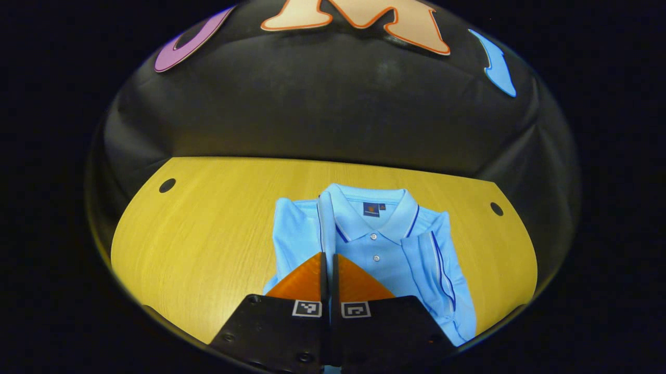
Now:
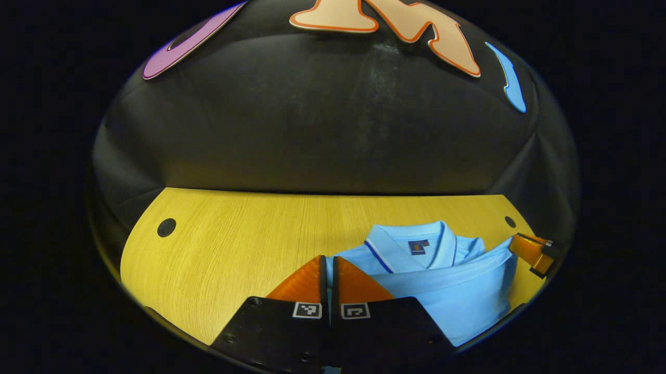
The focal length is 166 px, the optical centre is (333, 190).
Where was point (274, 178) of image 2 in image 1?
[261, 145]
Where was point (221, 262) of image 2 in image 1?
[207, 206]
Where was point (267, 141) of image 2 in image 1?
[254, 115]
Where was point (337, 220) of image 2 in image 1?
[306, 180]
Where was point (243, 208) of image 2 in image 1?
[235, 169]
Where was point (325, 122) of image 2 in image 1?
[297, 98]
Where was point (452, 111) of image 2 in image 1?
[419, 85]
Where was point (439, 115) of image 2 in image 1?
[404, 89]
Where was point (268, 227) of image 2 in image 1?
[250, 182]
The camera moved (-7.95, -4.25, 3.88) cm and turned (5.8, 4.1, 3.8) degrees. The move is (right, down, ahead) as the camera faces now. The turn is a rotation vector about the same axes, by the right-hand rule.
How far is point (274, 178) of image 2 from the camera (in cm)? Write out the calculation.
Match in image 1: (261, 145)
Lens distortion: too large to triangulate
Depth by eye ≈ 27.8 cm
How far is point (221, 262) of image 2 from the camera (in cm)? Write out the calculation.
Match in image 1: (207, 206)
Lens distortion: too large to triangulate
Depth by eye ≈ 17.2 cm
